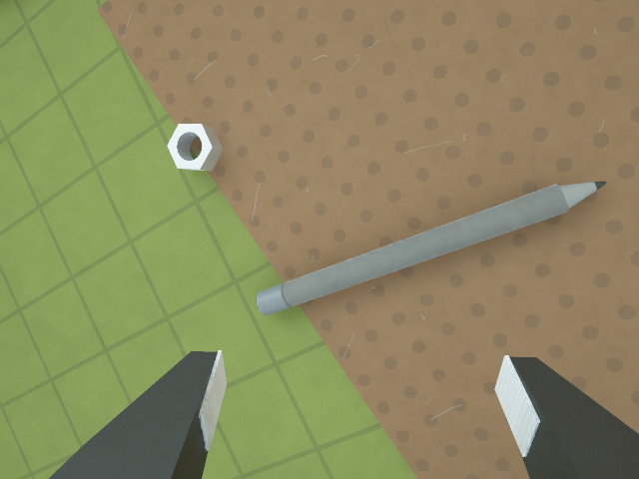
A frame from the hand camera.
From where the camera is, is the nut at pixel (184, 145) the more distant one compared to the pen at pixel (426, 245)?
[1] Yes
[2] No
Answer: [1] Yes
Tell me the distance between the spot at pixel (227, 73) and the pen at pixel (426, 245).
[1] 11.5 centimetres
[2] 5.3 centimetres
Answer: [1] 11.5 centimetres
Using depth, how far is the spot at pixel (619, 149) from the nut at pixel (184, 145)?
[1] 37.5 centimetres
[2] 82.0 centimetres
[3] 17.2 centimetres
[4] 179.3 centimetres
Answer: [3] 17.2 centimetres
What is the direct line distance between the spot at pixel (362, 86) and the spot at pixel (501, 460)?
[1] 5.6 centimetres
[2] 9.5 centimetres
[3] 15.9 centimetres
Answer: [3] 15.9 centimetres
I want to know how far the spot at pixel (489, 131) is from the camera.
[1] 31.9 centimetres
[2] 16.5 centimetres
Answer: [2] 16.5 centimetres
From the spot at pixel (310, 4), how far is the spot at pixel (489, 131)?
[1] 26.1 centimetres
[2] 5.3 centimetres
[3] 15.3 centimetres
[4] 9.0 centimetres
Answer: [4] 9.0 centimetres
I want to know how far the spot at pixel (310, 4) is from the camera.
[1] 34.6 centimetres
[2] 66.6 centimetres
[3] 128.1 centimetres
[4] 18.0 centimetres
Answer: [4] 18.0 centimetres
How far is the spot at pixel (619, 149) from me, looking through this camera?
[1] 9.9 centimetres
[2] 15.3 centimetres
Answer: [2] 15.3 centimetres
